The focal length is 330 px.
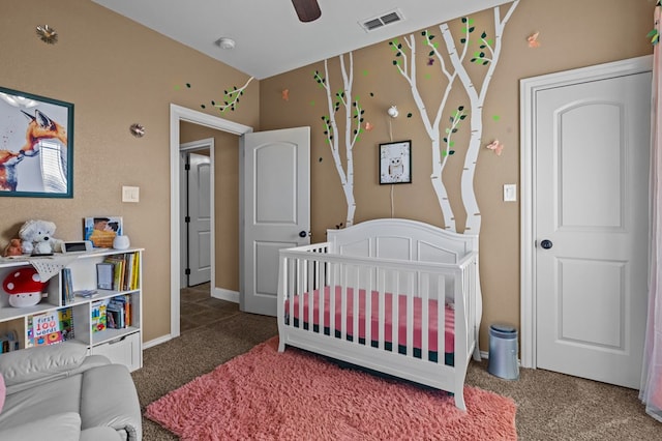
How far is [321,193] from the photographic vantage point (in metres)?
3.29

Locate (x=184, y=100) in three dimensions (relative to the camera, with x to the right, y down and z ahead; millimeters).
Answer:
(-1309, -1069, 2949)

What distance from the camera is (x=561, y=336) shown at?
7.30ft

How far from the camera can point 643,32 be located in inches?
77.5

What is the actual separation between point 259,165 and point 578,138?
8.97 ft

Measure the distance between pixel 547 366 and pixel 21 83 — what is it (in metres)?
3.86

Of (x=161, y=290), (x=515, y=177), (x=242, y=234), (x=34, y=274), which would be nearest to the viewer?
(x=34, y=274)

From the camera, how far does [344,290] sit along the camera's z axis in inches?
85.9

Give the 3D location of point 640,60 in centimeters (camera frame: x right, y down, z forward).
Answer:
(184, -95, 196)

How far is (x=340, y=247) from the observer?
2.98 meters

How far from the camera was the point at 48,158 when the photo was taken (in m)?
2.12

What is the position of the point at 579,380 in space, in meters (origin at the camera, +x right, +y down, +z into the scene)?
(1.60, 1.03, 2.12)

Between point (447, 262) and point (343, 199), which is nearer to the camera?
point (447, 262)

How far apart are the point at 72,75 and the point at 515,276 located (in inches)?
133

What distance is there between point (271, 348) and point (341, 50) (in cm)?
268

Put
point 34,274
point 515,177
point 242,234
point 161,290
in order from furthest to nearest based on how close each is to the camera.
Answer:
point 242,234 → point 161,290 → point 515,177 → point 34,274

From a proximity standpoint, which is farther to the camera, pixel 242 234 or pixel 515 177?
pixel 242 234

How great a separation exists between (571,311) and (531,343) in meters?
0.35

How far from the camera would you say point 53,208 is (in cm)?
215

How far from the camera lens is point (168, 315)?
285cm

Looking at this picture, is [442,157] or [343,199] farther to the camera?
[343,199]

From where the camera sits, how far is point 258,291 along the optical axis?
352 centimetres

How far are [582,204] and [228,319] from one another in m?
3.15
